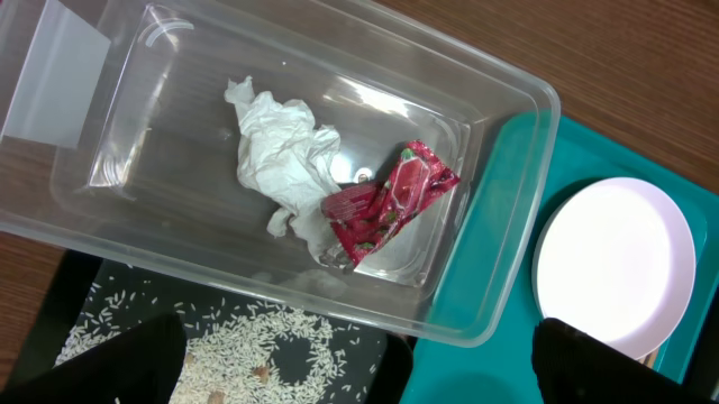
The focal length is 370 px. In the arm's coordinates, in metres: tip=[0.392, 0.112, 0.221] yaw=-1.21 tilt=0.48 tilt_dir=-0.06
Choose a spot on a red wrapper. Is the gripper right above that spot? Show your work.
Red wrapper: at (373, 208)
Where the gripper would land: (306, 239)
Error right in the image ≈ 0.052 m
Error up in the image ≈ 0.026 m
Image right, in the arm's axes = (cos(yaw), sin(yaw)) = (cos(-1.21), sin(-1.21)) = (0.353, -0.936)
Image up, in the arm's axes = (-sin(yaw), cos(yaw)) = (0.936, 0.353)
Move = error right · image right + error up · image up = 0.052 · (0.353, -0.936) + 0.026 · (0.936, 0.353) = (0.043, -0.039) m
Target = tip + move = (0.392, 0.112) + (0.043, -0.039) = (0.435, 0.073) m
Length of the move = √(0.043² + (-0.039)²) = 0.058 m
Lined up (within 0.02 m)? 0.058 ≥ 0.02, so no
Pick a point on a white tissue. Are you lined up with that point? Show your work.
White tissue: at (285, 153)
Where the gripper would land: (306, 239)
Error right in the image ≈ -0.018 m
Error up in the image ≈ 0.067 m
Image right, in the arm's axes = (cos(yaw), sin(yaw)) = (cos(-1.21), sin(-1.21)) = (0.353, -0.936)
Image up, in the arm's axes = (-sin(yaw), cos(yaw)) = (0.936, 0.353)
Move = error right · image right + error up · image up = -0.018 · (0.353, -0.936) + 0.067 · (0.936, 0.353) = (0.056, 0.040) m
Target = tip + move = (0.392, 0.112) + (0.056, 0.040) = (0.448, 0.152) m
Length of the move = √(0.056² + 0.040²) = 0.069 m
Lined up (within 0.02 m)? 0.069 ≥ 0.02, so no
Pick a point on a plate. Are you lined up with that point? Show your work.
Plate: at (615, 258)
Where the gripper would land: (306, 239)
Error right in the image ≈ 0.316 m
Error up in the image ≈ -0.026 m
Image right, in the arm's axes = (cos(yaw), sin(yaw)) = (cos(-1.21), sin(-1.21)) = (0.353, -0.936)
Image up, in the arm's axes = (-sin(yaw), cos(yaw)) = (0.936, 0.353)
Move = error right · image right + error up · image up = 0.316 · (0.353, -0.936) + (-0.026) · (0.936, 0.353) = (0.087, -0.305) m
Target = tip + move = (0.392, 0.112) + (0.087, -0.305) = (0.479, -0.193) m
Length of the move = √(0.087² + (-0.305)²) = 0.317 m
Lined up (within 0.02 m)? 0.317 ≥ 0.02, so no
